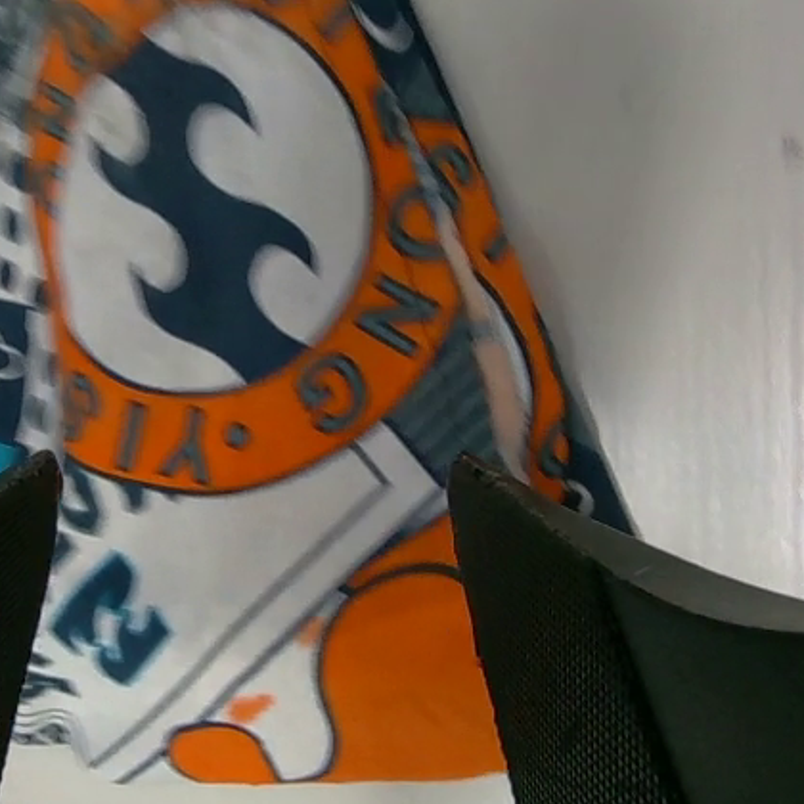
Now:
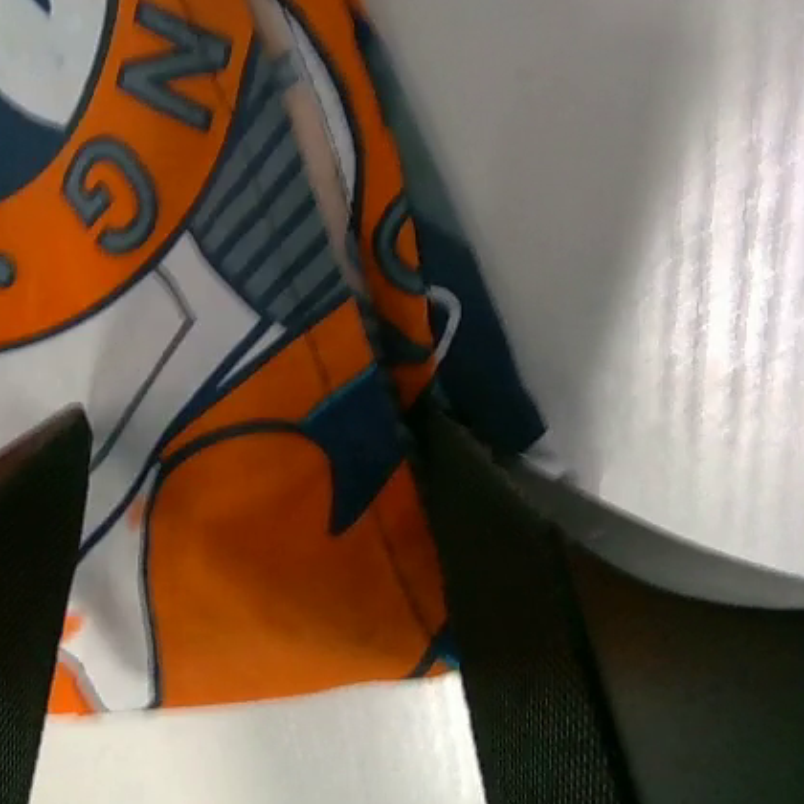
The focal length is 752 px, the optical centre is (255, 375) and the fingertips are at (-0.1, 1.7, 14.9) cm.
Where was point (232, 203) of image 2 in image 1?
[428, 406]
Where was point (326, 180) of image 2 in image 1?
[505, 400]
